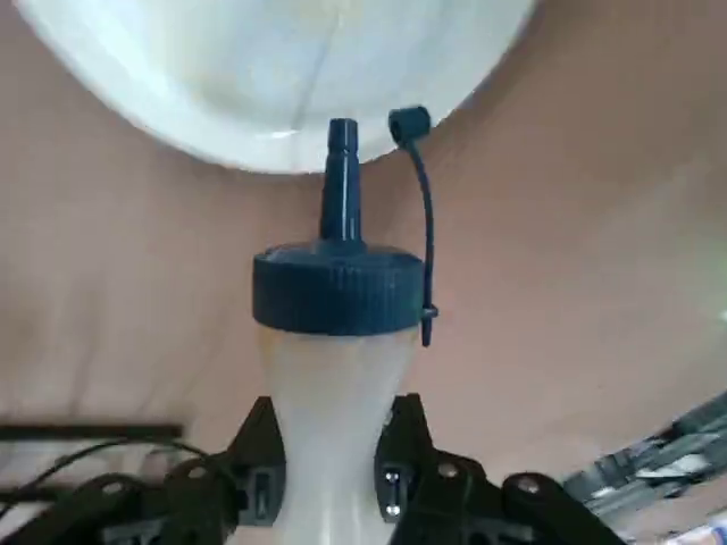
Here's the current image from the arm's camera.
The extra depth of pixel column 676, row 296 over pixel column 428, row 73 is 22 centimetres.
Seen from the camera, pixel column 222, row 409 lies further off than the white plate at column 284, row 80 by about 19 centimetres.
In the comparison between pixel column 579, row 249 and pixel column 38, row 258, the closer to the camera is pixel column 38, row 258.
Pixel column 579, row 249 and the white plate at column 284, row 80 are 25 centimetres apart.
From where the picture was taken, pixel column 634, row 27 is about 21 centimetres away.
